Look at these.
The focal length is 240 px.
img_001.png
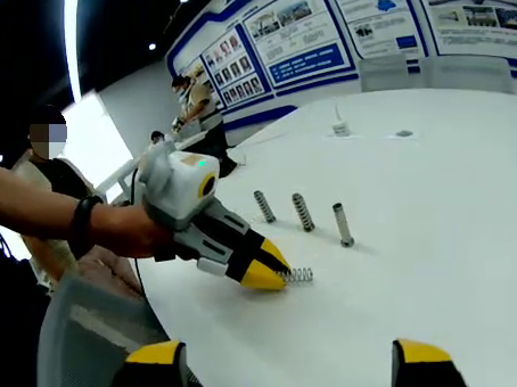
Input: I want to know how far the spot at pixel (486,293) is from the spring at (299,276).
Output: ~8.1 in
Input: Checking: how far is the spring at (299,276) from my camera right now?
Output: ~10.1 in
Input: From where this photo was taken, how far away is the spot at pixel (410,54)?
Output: ~58.8 in
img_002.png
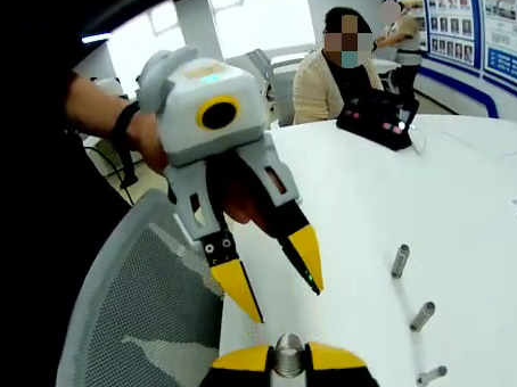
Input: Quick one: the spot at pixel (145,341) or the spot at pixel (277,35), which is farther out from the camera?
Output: the spot at pixel (277,35)
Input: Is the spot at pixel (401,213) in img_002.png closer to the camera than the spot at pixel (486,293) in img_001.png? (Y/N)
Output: N
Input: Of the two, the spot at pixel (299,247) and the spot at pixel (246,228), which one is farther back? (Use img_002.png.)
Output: the spot at pixel (246,228)
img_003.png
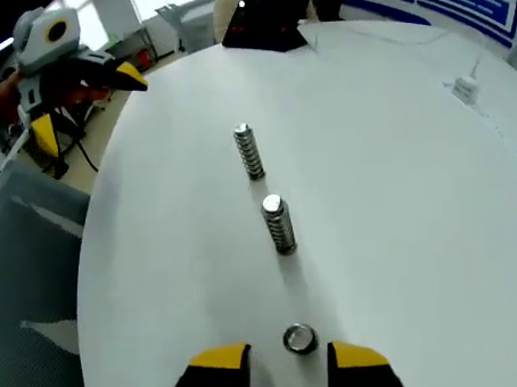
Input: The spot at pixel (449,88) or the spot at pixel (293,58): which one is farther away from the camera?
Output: the spot at pixel (293,58)
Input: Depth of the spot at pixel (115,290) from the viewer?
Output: ~7.5 in
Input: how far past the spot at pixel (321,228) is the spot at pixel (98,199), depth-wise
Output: ~4.0 in
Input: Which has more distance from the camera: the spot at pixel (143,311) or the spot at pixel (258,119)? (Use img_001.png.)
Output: the spot at pixel (258,119)
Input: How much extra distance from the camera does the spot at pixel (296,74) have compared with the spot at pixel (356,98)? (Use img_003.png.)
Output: ~2.8 in
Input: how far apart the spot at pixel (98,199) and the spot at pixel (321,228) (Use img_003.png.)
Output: ~11.6 in
